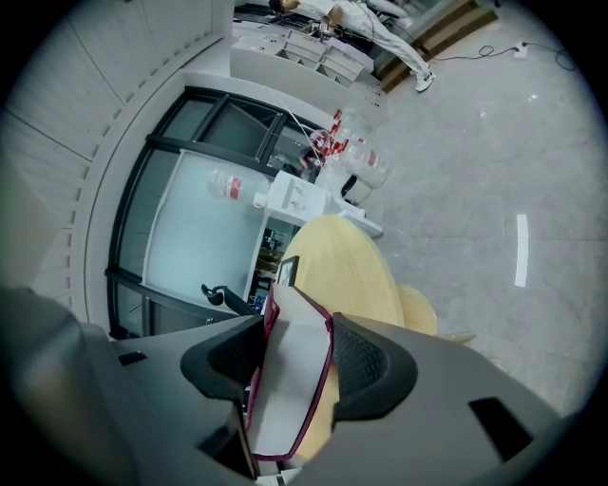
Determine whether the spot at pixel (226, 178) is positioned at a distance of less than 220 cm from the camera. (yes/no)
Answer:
yes
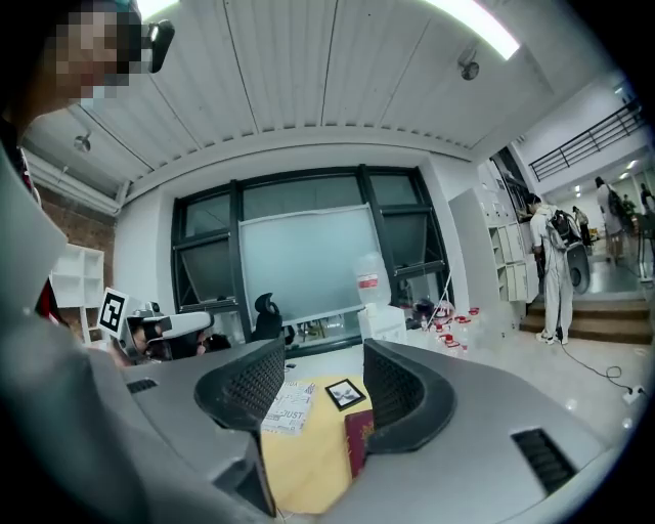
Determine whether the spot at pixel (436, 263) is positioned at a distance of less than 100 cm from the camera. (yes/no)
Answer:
no
